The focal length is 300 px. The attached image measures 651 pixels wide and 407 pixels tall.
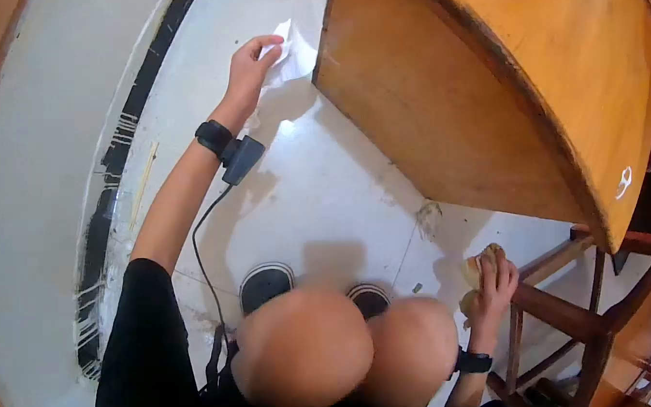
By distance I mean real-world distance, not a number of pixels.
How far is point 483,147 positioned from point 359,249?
1.354 feet

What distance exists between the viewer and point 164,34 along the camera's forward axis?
20.61 inches

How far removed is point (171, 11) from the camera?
0.50 metres

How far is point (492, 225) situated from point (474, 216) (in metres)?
0.07

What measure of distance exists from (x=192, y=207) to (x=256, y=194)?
0.27 metres

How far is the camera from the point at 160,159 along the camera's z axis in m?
0.59

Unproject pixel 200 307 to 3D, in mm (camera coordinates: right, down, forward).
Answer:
(-291, 258, 637)

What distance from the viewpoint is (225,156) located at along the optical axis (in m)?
0.38

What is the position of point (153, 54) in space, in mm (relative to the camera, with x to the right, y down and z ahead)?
(-388, -318, 521)

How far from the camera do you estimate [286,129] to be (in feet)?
2.01

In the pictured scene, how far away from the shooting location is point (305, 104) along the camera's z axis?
61.4 centimetres

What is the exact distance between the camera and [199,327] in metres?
0.64

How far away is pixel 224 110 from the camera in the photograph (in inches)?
14.50

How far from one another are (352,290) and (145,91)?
65.7 centimetres

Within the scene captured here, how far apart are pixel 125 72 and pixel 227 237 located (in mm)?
411

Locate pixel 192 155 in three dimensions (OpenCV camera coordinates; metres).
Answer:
(-0.168, -0.057, 0.345)

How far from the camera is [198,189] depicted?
0.36 metres
